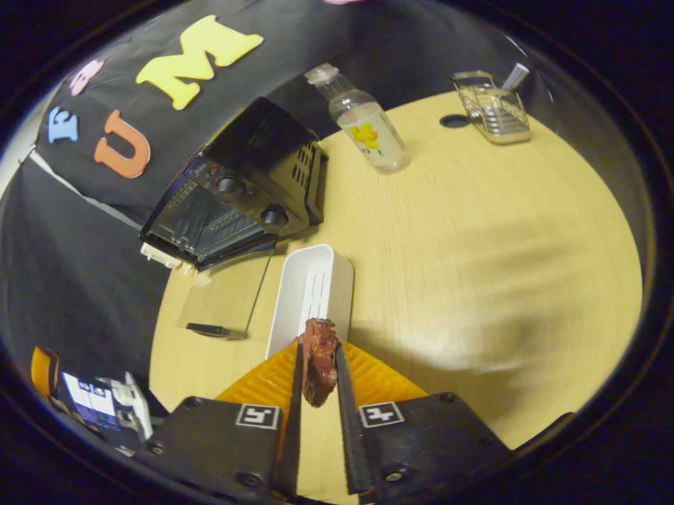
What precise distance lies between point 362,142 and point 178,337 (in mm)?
635

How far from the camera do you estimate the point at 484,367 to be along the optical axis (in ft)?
0.390

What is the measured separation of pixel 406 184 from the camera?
254mm

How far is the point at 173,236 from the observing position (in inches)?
14.70

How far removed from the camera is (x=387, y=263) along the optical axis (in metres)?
0.218

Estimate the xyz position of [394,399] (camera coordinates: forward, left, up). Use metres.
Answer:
(0.074, -0.027, -0.070)

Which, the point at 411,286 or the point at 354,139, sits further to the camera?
the point at 354,139

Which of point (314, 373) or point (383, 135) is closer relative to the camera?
point (314, 373)

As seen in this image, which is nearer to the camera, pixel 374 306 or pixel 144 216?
pixel 374 306

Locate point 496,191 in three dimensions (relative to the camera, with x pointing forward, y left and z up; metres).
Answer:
(0.181, -0.166, 0.071)

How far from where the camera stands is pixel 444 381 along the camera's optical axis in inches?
5.13

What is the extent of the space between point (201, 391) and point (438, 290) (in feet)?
1.432

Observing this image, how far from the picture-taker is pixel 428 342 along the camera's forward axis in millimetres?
156

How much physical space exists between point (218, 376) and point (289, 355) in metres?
0.282

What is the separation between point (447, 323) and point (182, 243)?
477 mm

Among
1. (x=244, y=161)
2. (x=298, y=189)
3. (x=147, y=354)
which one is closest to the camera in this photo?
(x=244, y=161)

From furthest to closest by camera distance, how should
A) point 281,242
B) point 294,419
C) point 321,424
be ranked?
point 281,242 > point 321,424 > point 294,419

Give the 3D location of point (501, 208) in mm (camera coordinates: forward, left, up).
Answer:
(170, -160, 48)

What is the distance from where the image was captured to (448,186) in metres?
0.217

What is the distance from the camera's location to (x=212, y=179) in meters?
0.200

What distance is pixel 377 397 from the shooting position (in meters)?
0.077

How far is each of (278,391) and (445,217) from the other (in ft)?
0.699

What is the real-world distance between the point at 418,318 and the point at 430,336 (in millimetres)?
20
